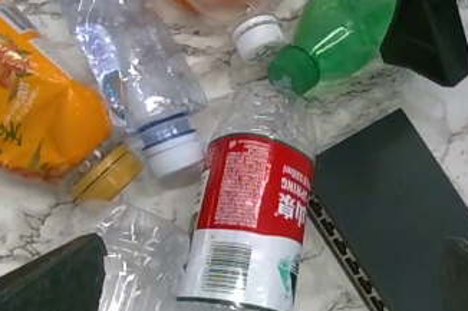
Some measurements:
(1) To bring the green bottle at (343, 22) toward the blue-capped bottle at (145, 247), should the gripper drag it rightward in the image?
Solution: no
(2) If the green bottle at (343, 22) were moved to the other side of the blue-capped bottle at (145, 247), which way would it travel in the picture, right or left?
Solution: left
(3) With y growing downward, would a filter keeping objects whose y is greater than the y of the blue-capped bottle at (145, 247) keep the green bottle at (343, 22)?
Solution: no
